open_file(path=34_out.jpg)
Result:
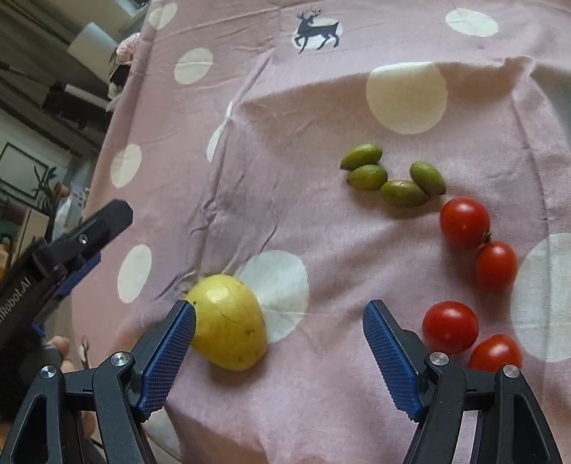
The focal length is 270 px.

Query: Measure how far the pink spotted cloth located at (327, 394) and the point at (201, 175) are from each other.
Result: About 23.8 cm
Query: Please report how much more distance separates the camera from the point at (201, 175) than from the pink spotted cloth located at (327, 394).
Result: About 13.8 cm
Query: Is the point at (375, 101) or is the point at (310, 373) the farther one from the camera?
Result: The point at (375, 101)
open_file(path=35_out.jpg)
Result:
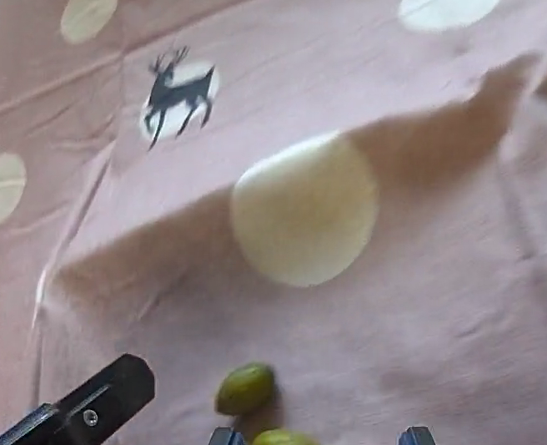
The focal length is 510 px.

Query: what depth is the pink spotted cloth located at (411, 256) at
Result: About 20.0 cm
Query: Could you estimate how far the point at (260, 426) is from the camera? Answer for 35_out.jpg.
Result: About 19.8 cm
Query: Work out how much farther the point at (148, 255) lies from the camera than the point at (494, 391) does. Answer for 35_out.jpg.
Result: About 10.8 cm
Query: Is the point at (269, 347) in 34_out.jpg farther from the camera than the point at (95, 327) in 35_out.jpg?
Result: No
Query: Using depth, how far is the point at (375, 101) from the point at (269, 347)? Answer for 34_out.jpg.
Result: About 20.2 cm
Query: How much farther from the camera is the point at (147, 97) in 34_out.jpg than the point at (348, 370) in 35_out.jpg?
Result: 17.3 cm
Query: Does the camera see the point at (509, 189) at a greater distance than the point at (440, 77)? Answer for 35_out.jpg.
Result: No
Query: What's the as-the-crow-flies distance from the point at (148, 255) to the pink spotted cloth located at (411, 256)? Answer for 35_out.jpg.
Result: About 13.2 cm
